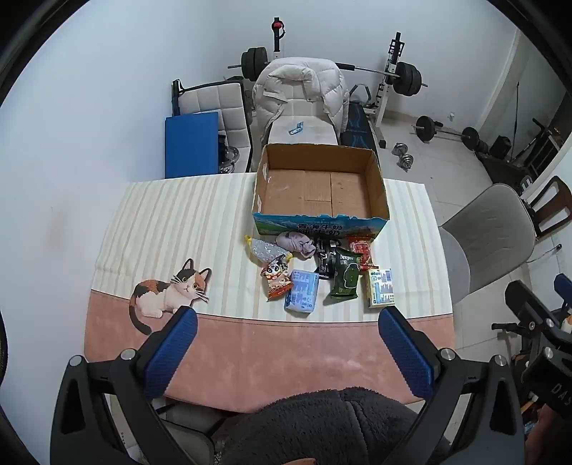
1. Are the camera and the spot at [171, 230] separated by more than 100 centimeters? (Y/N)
N.
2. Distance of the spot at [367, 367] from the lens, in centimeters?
46.1 centimeters.
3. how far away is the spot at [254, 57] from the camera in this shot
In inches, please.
44.3 inches.
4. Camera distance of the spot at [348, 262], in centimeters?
50.9 centimeters.
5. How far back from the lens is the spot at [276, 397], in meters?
0.433 meters.
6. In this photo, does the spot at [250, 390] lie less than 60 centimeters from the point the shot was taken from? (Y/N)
Y.
